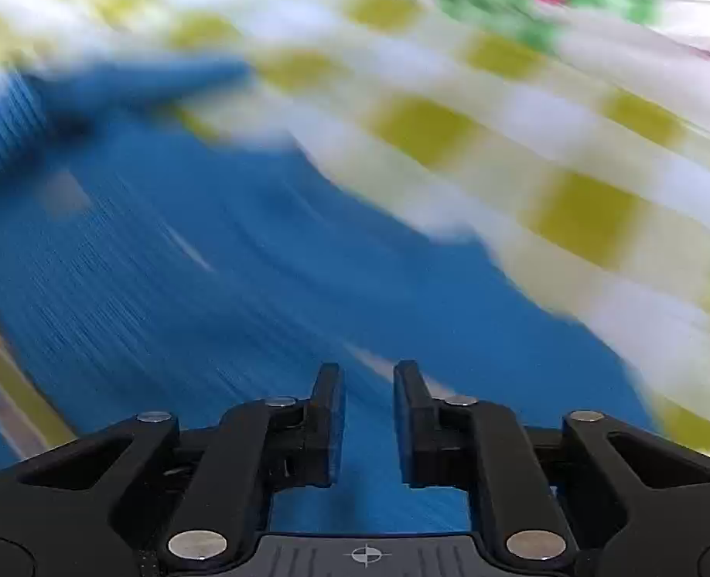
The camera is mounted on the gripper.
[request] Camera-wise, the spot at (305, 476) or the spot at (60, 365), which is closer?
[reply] the spot at (305, 476)
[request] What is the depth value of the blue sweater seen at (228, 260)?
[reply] ~26.0 cm
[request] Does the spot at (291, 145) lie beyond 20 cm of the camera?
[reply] yes
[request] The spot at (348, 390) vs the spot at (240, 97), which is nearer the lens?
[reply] the spot at (348, 390)
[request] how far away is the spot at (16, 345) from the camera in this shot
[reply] ~22.4 cm
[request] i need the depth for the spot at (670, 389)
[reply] ~22.9 cm
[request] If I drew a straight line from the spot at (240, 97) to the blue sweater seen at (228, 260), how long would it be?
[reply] ~14.3 cm
